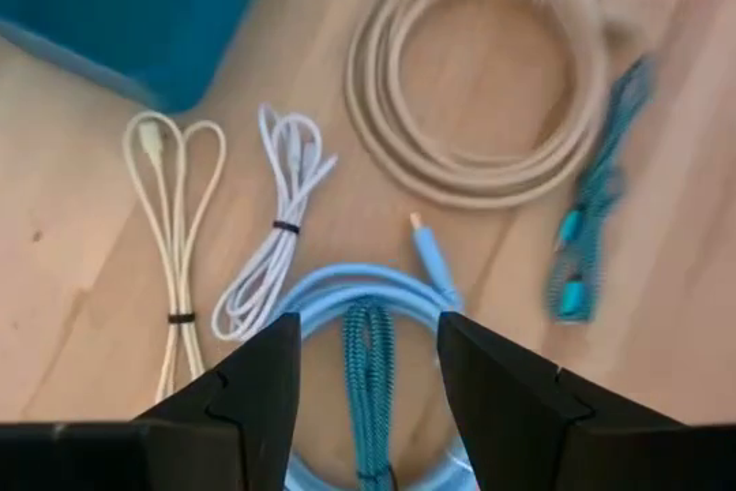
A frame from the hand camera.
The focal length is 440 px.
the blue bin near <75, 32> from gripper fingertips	21.2 centimetres
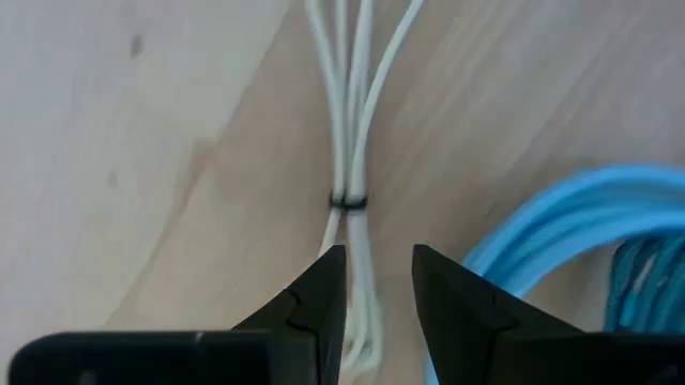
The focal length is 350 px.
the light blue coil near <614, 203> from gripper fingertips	8.1 centimetres
